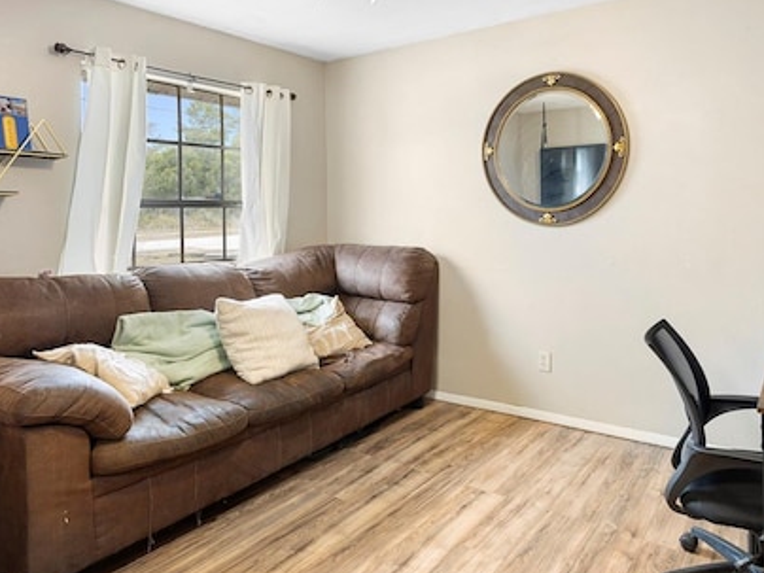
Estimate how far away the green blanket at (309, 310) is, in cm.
341.5
